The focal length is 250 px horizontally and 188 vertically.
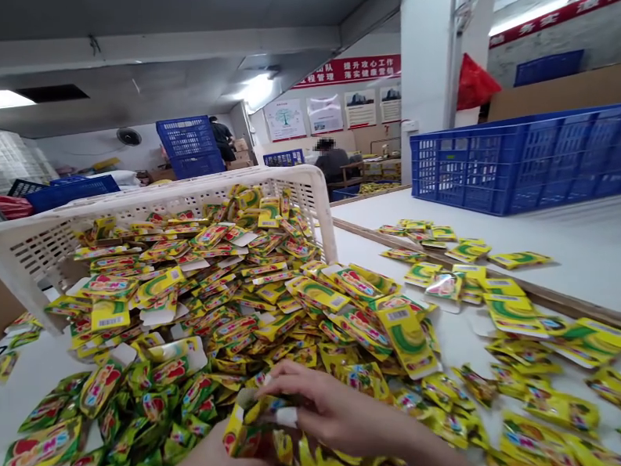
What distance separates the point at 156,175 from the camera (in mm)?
5115

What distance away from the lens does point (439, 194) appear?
1343 mm

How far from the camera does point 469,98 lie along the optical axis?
65.77 inches

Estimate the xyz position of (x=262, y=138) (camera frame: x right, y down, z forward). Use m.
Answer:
(-0.975, -2.609, 4.807)

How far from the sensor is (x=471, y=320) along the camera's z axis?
1.871 feet

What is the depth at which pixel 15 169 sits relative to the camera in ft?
8.951

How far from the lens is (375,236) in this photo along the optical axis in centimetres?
94.3

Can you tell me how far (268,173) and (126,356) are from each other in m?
0.521

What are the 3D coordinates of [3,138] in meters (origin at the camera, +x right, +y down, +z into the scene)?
(-4.468, -1.830, 2.548)

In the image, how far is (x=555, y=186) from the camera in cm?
114.8

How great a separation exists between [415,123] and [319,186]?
5.794 feet

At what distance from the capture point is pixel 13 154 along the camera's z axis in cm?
273.3

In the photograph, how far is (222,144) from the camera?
13.412 ft

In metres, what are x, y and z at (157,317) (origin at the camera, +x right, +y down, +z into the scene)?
(-0.280, 0.207, 0.423)
